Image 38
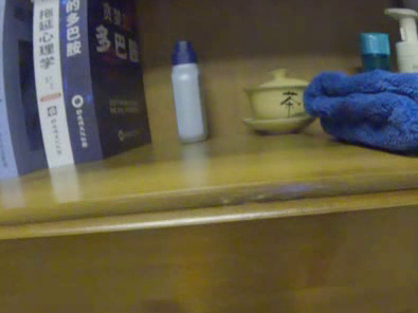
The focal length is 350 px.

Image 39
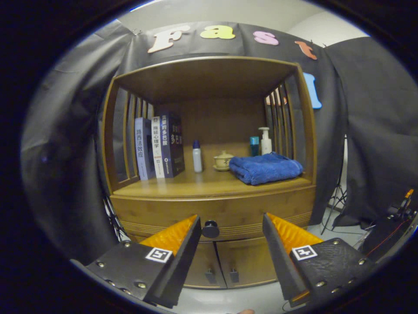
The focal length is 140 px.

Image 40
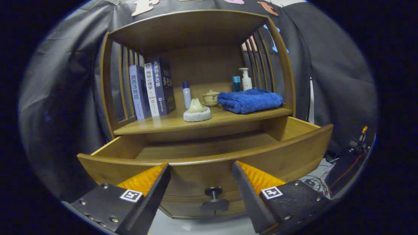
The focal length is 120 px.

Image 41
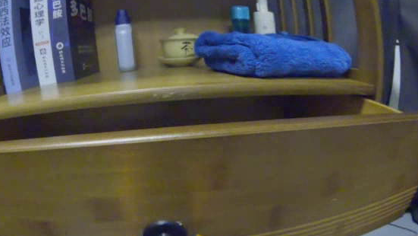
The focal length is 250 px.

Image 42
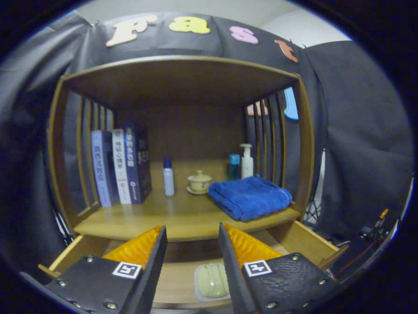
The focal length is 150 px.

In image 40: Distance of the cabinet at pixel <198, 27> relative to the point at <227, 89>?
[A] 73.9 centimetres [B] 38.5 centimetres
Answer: B
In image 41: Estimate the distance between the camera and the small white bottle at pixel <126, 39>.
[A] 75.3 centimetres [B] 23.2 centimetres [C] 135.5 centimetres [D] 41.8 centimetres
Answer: D
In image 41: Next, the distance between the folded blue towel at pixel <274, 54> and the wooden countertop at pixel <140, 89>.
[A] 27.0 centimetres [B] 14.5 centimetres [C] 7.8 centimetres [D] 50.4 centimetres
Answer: B
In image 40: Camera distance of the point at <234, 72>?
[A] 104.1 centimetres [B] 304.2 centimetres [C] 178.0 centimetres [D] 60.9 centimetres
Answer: D
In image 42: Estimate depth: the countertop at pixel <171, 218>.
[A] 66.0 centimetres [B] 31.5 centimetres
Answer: B
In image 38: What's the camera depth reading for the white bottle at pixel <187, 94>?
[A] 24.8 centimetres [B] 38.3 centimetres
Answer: B
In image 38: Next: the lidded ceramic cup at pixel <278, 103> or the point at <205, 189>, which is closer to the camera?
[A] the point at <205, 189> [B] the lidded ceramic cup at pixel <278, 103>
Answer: A
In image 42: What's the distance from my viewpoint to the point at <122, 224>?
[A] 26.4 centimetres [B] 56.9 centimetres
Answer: A
